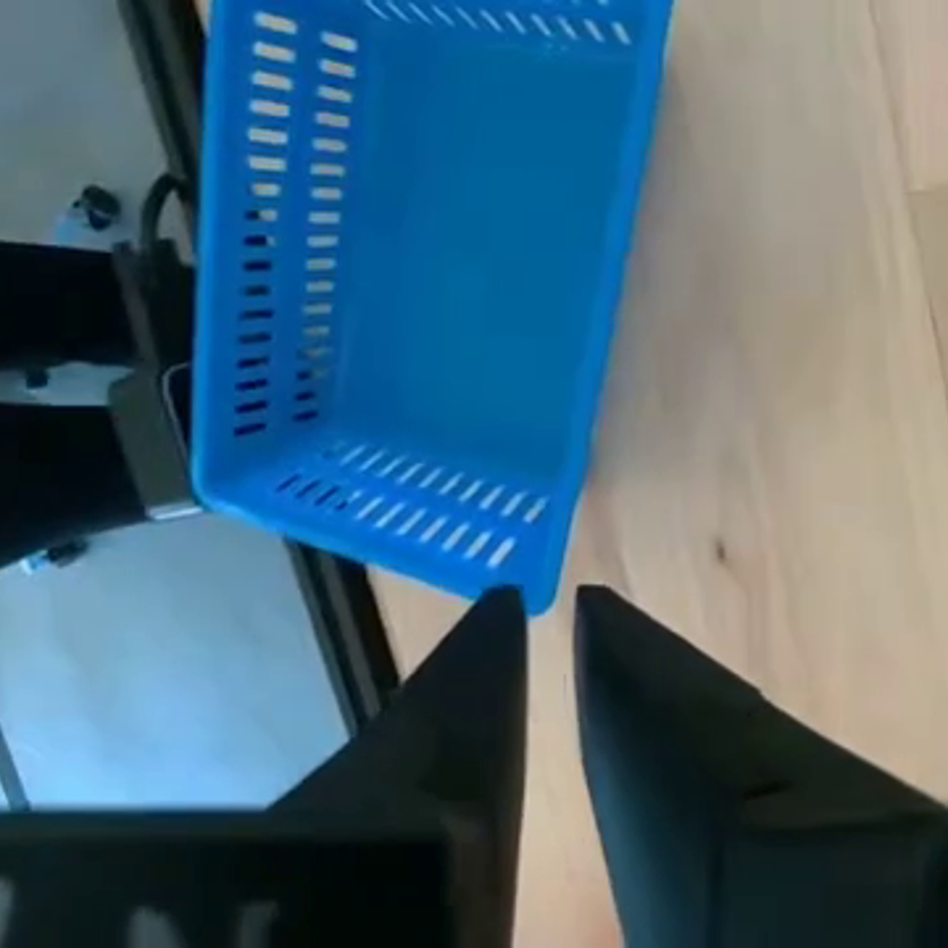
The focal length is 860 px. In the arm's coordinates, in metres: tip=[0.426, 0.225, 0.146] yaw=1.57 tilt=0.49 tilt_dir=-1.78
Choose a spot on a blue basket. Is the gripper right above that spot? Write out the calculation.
Blue basket: at (425, 127)
Where the gripper would land: (764, 416)
Gap right in the picture ~ -0.103 m
Gap up in the picture ~ 0.079 m
Picture right, in the arm's axes = (cos(yaw), sin(yaw)) = (cos(1.57), sin(1.57)) = (0.001, 1.000)
Picture up, in the arm's axes = (-sin(yaw), cos(yaw)) = (-1.000, 0.001)
Move = gap right * picture right + gap up * picture up = -0.103 * (0.001, 1.000) + 0.079 * (-1.000, 0.001) = (-0.079, -0.103) m
New position = tip + move = (0.426, 0.225) + (-0.079, -0.103) = (0.347, 0.122) m
Length of the move = sqrt((-0.079)**2 + (-0.103)**2) = 0.130 m
Lined up (within 0.02 m)? 0.130 >= 0.02, so no
